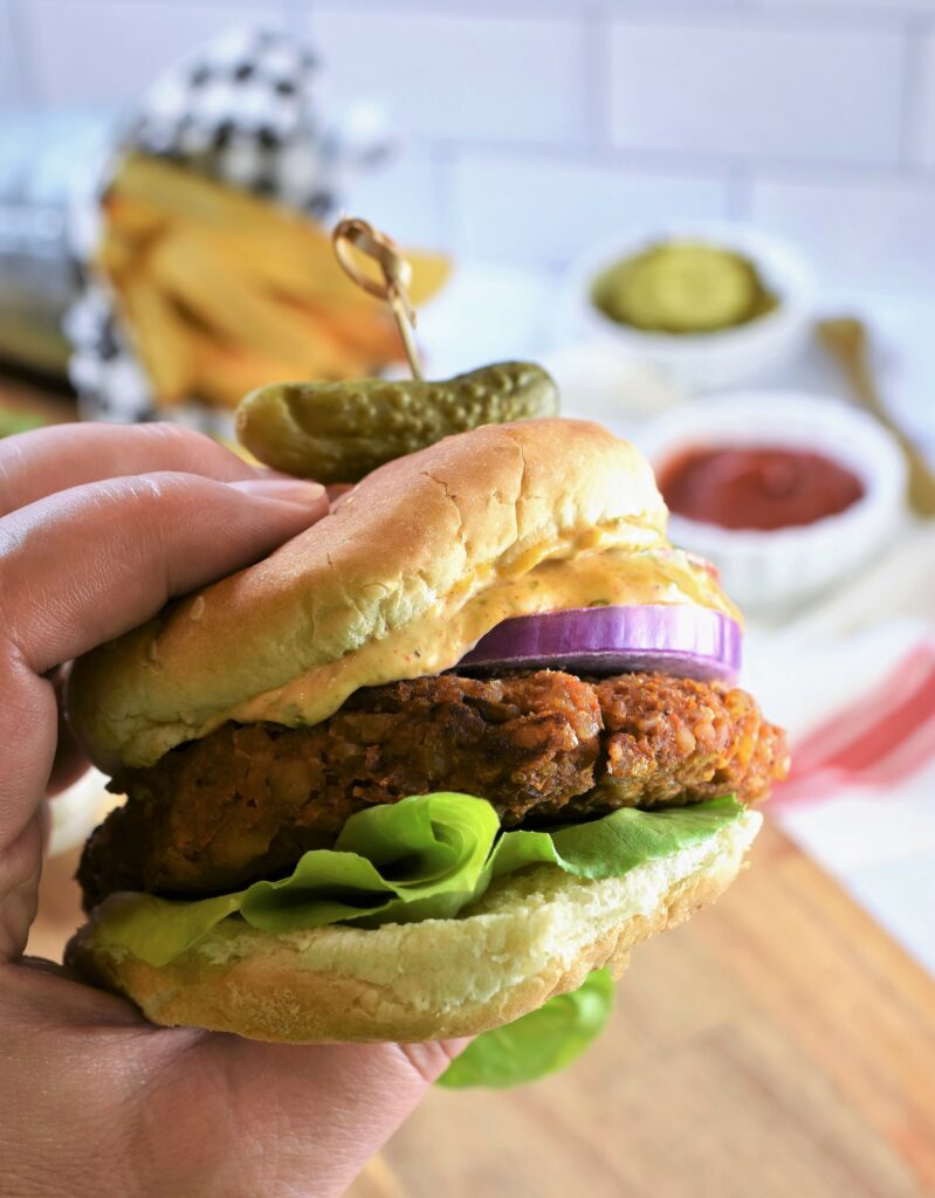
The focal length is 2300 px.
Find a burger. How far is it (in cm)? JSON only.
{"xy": [421, 755], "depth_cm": 33.9}
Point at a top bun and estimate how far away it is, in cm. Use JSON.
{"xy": [362, 578], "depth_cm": 33.0}
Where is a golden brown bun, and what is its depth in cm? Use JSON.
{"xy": [421, 956], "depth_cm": 32.9}
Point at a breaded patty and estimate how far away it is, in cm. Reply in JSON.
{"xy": [425, 751], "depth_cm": 33.9}
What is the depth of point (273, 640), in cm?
33.6
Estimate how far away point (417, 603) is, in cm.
33.3
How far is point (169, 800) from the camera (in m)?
0.358
